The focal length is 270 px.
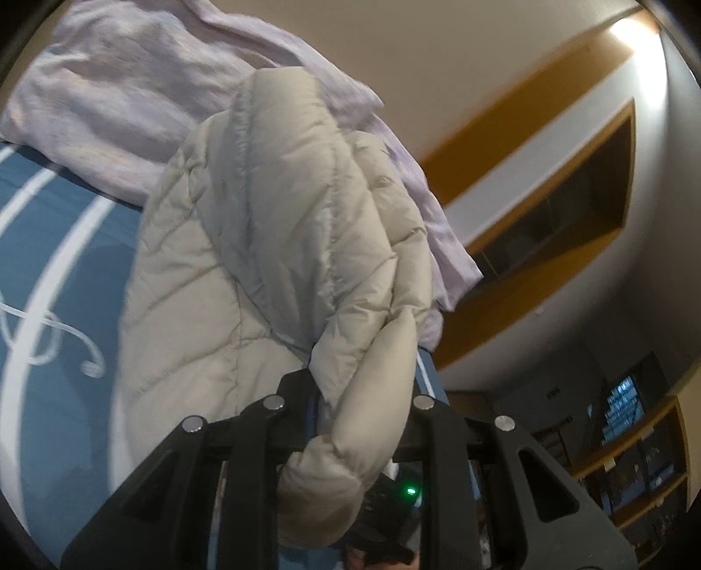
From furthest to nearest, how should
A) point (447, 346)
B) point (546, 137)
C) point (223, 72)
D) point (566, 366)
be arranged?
1. point (566, 366)
2. point (447, 346)
3. point (546, 137)
4. point (223, 72)

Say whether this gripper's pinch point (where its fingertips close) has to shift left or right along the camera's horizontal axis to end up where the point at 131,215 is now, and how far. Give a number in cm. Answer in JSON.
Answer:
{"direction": "left", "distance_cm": 32.2}

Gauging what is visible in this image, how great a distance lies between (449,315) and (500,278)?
1.505 ft

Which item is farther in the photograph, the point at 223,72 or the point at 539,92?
the point at 539,92

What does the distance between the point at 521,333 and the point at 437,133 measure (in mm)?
1719

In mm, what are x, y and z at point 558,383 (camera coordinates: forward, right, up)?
(3373, 3609, -1663)

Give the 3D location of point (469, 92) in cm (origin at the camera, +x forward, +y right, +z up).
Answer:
(45.0, 27.5, 44.4)

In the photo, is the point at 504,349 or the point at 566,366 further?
the point at 566,366

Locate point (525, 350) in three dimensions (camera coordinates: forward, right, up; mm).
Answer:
(2166, 1710, -615)

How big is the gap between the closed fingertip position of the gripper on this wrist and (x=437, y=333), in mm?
710

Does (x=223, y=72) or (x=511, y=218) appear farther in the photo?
(x=511, y=218)

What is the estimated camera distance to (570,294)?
4.684ft

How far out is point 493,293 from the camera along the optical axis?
162.6 cm

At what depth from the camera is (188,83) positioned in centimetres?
24.0

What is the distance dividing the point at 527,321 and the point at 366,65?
178.9 cm

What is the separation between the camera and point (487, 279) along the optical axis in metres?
1.65

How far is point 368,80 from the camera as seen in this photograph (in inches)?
15.98

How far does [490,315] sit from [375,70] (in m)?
1.62

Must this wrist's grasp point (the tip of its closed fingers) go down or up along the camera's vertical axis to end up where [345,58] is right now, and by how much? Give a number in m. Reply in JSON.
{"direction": "up", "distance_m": 0.454}

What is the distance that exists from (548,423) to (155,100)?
5374 mm

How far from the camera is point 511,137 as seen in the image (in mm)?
547

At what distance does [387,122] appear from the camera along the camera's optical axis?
0.48 metres

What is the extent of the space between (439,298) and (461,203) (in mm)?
280

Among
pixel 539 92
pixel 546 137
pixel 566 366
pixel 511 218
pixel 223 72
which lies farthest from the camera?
pixel 566 366

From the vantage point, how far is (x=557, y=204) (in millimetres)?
1216

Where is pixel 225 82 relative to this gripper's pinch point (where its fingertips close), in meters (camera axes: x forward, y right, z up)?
(0.133, -0.172, 0.318)

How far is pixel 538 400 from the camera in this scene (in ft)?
11.55
